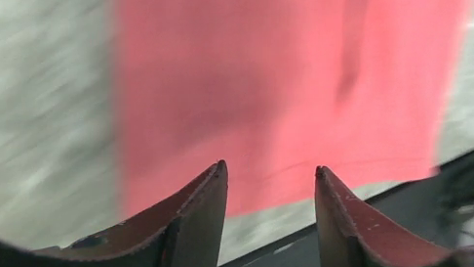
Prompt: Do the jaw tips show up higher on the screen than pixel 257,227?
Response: yes

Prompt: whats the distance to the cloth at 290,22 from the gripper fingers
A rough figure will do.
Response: 4 inches

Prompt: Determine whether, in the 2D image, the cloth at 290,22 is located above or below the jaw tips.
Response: above

